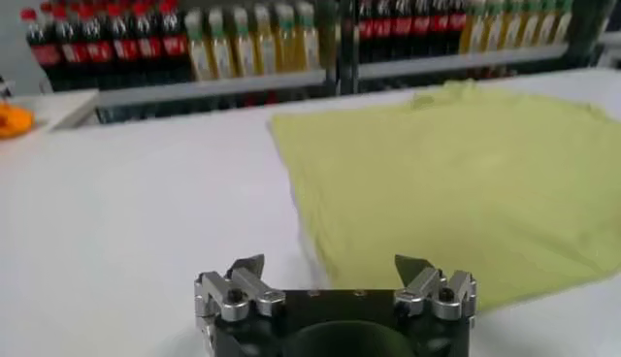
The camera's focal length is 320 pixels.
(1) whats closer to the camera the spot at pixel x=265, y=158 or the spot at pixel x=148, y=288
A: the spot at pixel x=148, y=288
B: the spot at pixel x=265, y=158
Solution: A
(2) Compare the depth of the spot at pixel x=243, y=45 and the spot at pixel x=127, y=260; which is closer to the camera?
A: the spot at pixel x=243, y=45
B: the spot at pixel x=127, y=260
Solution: B
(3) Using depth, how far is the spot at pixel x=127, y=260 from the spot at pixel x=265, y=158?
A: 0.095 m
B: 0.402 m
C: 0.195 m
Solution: C
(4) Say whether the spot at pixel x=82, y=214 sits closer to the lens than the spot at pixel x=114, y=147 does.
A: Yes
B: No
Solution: A
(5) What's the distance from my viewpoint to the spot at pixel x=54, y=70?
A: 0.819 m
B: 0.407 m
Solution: A
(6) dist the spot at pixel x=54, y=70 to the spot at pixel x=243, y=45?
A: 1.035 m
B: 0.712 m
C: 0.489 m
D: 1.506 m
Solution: C
